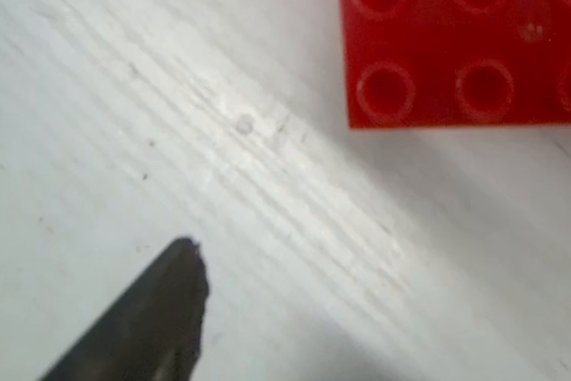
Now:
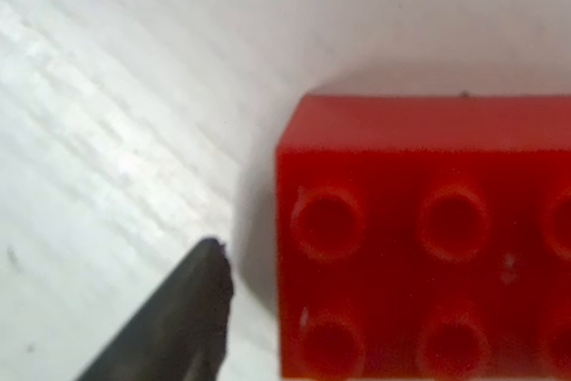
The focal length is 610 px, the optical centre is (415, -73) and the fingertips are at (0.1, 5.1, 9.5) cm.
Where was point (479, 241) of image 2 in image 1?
out of view
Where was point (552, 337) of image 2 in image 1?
[567, 75]
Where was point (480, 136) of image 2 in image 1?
out of view
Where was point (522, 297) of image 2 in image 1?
[541, 51]
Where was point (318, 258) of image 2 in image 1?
[373, 16]
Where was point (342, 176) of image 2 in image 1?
out of view
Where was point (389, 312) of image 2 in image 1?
[433, 65]
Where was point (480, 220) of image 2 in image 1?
out of view
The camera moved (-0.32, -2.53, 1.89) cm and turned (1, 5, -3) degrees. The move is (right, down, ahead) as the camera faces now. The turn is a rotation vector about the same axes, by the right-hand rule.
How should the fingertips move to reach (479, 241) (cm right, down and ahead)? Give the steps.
Match in image 1: out of view, so can't triangulate
Estimated depth ≈ 7.7 cm
Right of the camera ≈ 0.8 cm
Down from the camera ≈ 3.7 cm
From the fingertips = (right, down, depth) - fingertips = (0.8, 3.7, 7.7) - (0.1, 5.1, 9.5) = (0.7, -1.4, -1.8) cm
Is that point where the fingertips would close? no
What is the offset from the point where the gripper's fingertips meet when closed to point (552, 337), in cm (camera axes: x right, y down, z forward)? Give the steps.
Match in image 1: (567, 75)
Lens distortion: small
Corrected for the turn = (567, 75) rotated by (-1, -5, 3) degrees = (504, 90)
Parallax in y = 90 - 337 = -247 px
Pixels from centre = 90 - (-73) = 163 px
Depth = (focal length · move down - pixels from centre · move ahead) / parallax = (610 · (-2.53) - 163 · 1.89) / (-247) = (-1543.3 - 308.07) / (-247) = -1851.37 / (-247) = 7.5 cm
Right of the camera ≈ 1.7 cm
Down from the camera ≈ 4.7 cm
From the fingertips = (right, down, depth) - fingertips = (1.7, 4.7, 7.5) - (0.1, 5.1, 9.5) = (1.6, -0.4, -2.0) cm
Is that point where the fingertips would close? maybe
